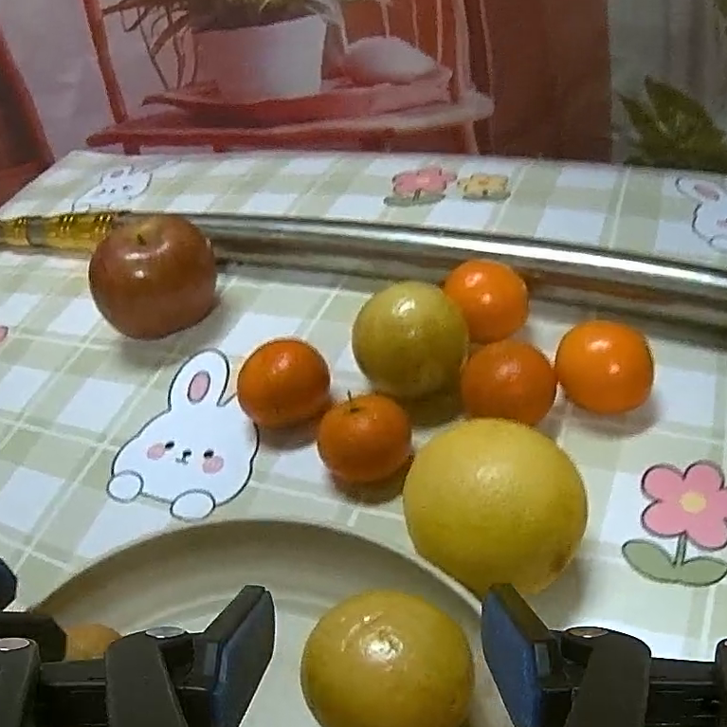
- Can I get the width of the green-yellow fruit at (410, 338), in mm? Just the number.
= 52
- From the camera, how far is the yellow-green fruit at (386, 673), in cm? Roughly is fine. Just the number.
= 16
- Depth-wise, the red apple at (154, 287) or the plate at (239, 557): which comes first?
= plate
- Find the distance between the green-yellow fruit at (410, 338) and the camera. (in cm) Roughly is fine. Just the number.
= 31
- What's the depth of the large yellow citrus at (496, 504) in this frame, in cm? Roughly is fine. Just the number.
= 22
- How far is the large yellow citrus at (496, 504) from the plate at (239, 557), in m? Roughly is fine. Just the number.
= 0.09
